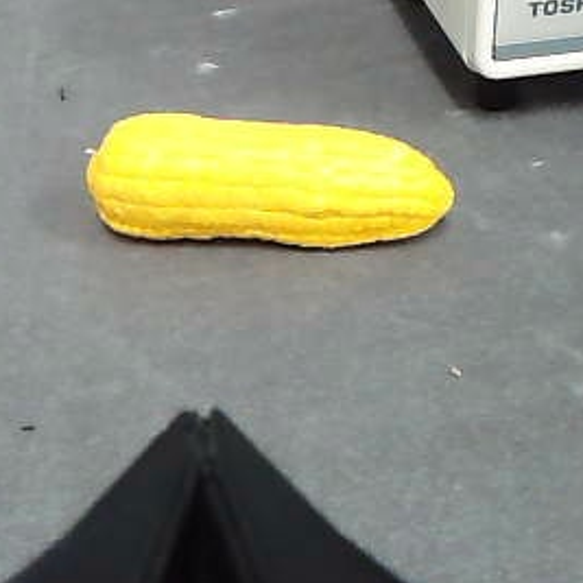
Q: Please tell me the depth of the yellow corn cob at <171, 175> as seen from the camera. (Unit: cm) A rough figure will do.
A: 36 centimeters
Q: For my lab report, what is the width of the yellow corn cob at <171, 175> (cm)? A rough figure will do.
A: 4 centimeters
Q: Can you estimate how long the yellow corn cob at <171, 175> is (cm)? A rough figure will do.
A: 14 centimeters
